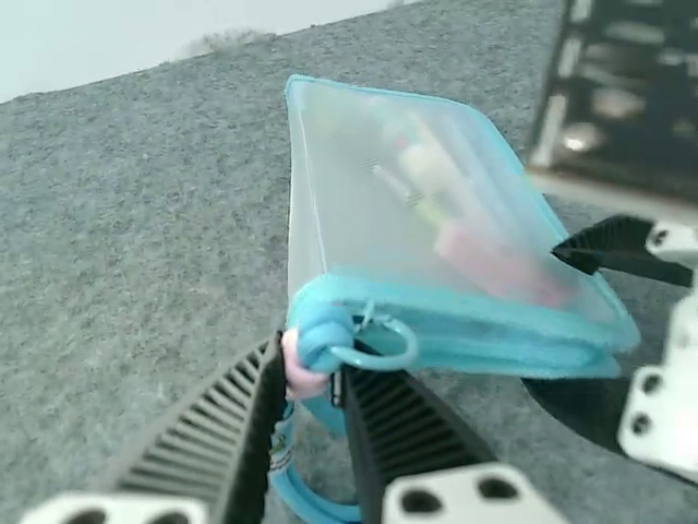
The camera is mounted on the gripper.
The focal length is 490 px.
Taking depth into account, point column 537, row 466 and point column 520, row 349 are 0.061 m apart.
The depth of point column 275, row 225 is 0.276 m.
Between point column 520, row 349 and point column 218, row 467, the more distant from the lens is point column 520, row 349.
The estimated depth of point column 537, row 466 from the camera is 0.187 m.
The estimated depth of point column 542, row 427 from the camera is 0.196 m.
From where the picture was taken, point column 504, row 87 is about 0.342 m away.
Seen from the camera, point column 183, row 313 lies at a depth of 0.243 m.
